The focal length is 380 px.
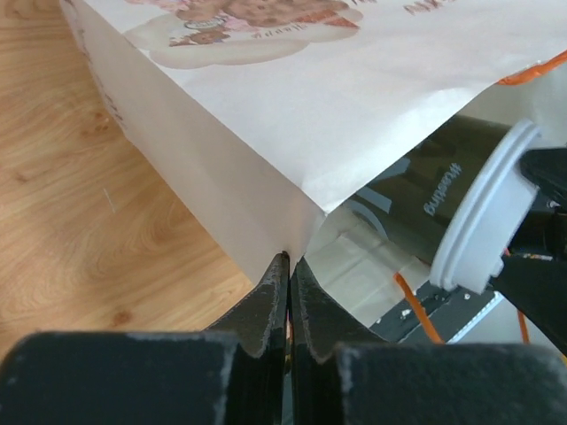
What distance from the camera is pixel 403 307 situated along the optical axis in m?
0.48

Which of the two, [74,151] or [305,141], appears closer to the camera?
[305,141]

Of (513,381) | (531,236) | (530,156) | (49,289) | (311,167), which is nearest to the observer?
(513,381)

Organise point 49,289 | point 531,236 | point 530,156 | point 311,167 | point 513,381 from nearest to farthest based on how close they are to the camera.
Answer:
1. point 513,381
2. point 311,167
3. point 530,156
4. point 49,289
5. point 531,236

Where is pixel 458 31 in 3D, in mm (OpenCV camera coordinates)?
(70, -72, 150)

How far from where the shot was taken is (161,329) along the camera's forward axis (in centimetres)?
36.5

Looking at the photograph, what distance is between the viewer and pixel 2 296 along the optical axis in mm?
304

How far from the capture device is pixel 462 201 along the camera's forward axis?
152 millimetres

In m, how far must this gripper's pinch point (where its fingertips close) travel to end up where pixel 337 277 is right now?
0.07

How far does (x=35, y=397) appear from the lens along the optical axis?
3.1 cm

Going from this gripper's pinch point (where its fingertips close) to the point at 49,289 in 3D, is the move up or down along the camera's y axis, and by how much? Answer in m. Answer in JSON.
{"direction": "down", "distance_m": 0.045}

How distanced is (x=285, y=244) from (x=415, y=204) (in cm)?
7.3

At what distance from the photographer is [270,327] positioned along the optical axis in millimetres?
80

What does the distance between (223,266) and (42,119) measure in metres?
0.20

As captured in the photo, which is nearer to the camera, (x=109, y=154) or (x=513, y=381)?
(x=513, y=381)

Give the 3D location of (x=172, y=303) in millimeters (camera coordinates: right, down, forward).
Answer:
(-104, 85, 361)

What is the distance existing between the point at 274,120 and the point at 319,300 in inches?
2.21

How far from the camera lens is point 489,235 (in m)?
0.15

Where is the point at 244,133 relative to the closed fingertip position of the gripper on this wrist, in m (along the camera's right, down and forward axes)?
(-0.014, -0.043, -0.033)

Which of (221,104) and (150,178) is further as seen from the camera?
(150,178)

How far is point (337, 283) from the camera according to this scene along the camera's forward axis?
0.21m

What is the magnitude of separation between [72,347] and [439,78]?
13.1 cm

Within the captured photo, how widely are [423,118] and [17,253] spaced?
1.066ft

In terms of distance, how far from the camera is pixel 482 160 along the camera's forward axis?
156 mm

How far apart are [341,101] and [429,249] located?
88mm

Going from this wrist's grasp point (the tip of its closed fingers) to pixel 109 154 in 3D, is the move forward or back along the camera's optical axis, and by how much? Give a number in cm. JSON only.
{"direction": "forward", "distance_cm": 18.4}

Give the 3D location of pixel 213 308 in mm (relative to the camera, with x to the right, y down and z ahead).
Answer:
(-69, 94, 377)
